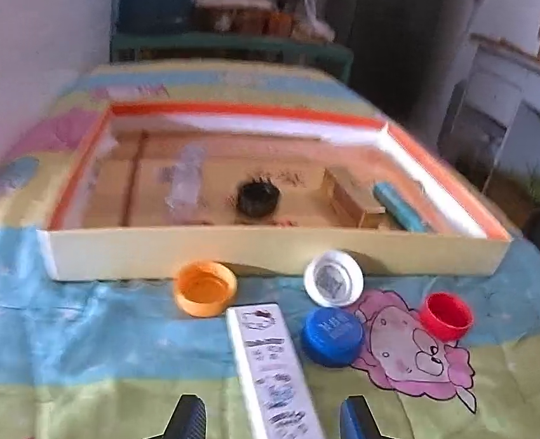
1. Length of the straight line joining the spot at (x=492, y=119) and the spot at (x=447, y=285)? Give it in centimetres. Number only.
151.7
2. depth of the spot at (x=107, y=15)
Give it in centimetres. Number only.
98.2
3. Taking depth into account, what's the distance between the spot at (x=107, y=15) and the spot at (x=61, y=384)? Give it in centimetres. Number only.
115.6
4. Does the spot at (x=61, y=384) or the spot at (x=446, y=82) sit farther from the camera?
spot at (x=446, y=82)
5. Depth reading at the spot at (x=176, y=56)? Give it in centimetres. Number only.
189.1
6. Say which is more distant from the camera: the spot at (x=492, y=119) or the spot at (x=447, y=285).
spot at (x=492, y=119)
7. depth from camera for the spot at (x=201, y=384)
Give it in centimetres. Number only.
15.5
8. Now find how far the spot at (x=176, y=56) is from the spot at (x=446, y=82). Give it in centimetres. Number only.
166.4
